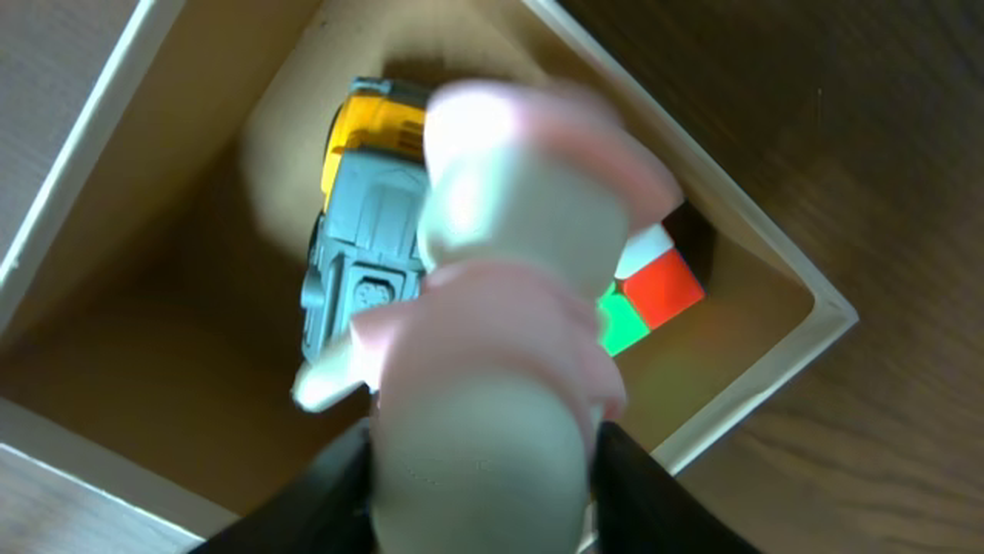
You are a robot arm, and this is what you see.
Operator: Range to the container at [151, 271]? [centimetres]
Robot: Roughly 22.3 centimeters.
Operator: Could you work out how far sideways the hand has to go to line up with the container at [151, 271]? [centimetres]
Robot: Left: 15.2 centimeters.
